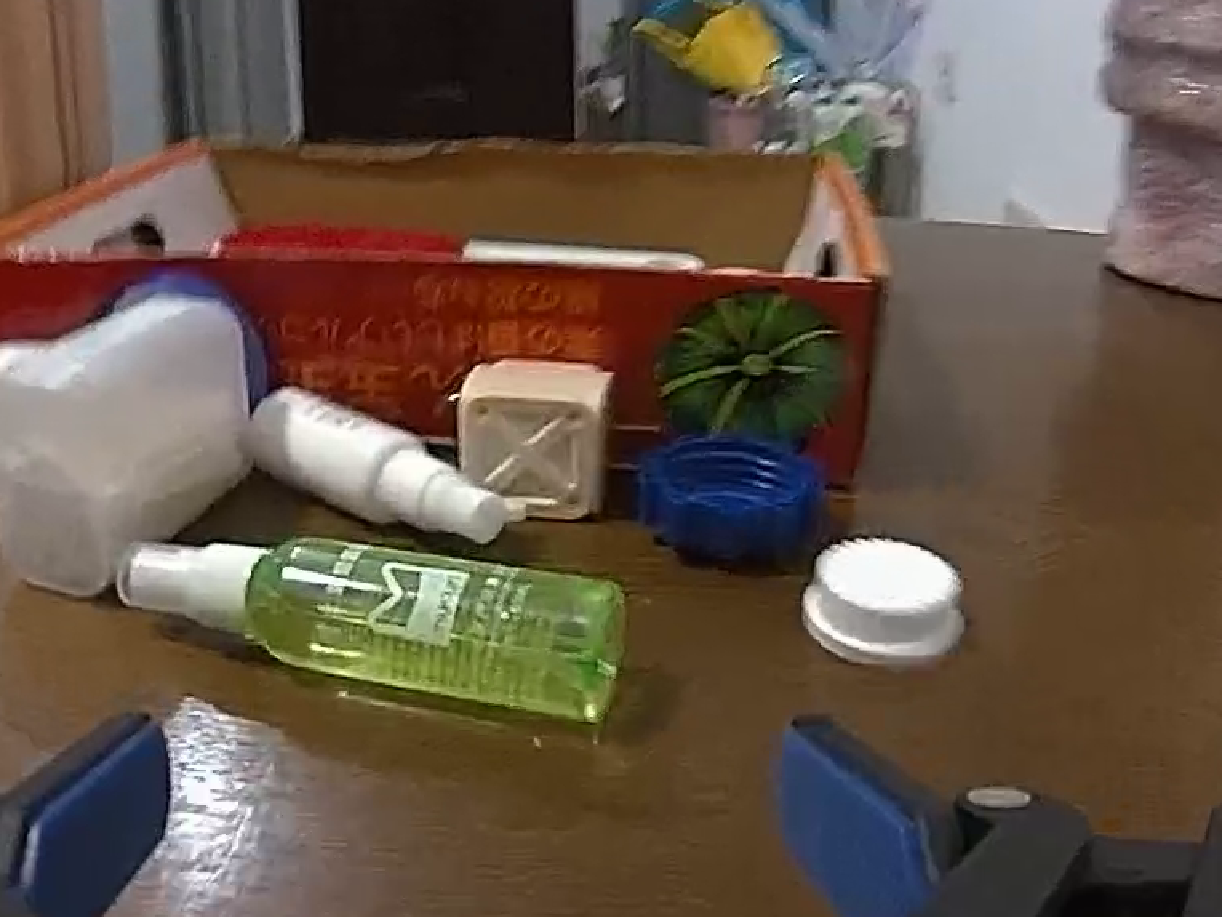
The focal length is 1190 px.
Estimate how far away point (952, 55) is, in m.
1.789
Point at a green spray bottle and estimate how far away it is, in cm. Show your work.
Pixel: (413, 620)
Opposite edges: (359, 682), (380, 548)
Size in pixels = √((380 - 359)² + (682 - 548)²) = 136 px
True size ≈ 3.2 cm
Distance = focal length · true size / size in pixels = 1190 · 3.2 / 136 = 28.0 cm
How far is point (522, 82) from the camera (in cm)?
476.8
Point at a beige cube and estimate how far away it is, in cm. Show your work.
Pixel: (536, 439)
Opposite edges: (524, 512), (536, 361)
Size in pixels = √((536 - 524)² + (512 - 361)²) = 151 px
True size ≈ 4.6 cm
Distance = focal length · true size / size in pixels = 1190 · 4.6 / 151 = 36.3 cm
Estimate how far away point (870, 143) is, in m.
2.005
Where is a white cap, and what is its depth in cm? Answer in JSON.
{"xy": [885, 604], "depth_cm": 28.4}
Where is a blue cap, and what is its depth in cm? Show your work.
Pixel: (728, 503)
Opposite edges: (635, 502), (826, 502)
Size in pixels = 826 - 635 = 191 px
True size ≈ 5.5 cm
Distance = focal length · true size / size in pixels = 1190 · 5.5 / 191 = 34.3 cm
